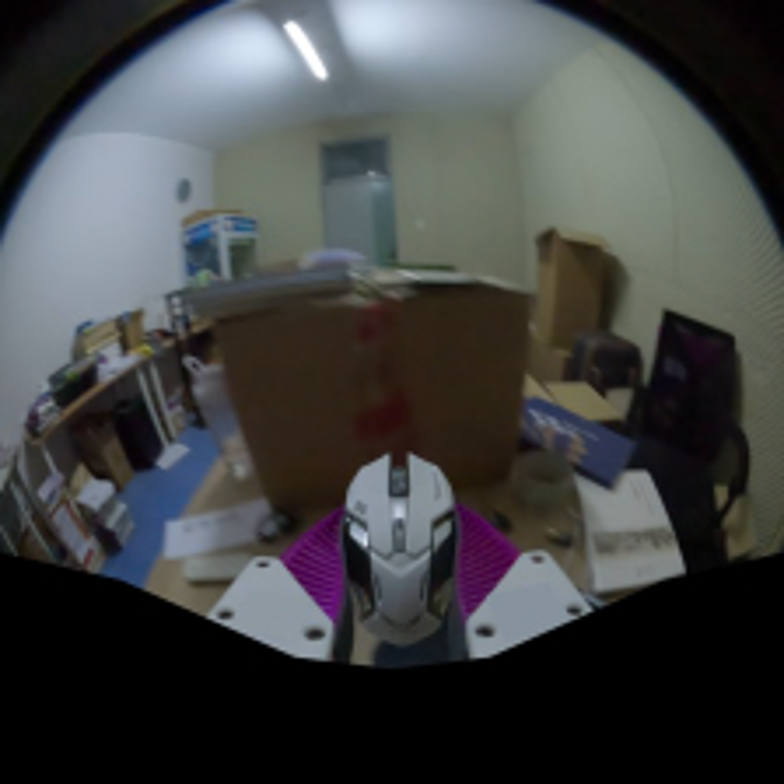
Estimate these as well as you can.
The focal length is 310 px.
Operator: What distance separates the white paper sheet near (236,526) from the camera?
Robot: 41 centimetres.
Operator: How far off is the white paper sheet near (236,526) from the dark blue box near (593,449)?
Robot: 65 centimetres.
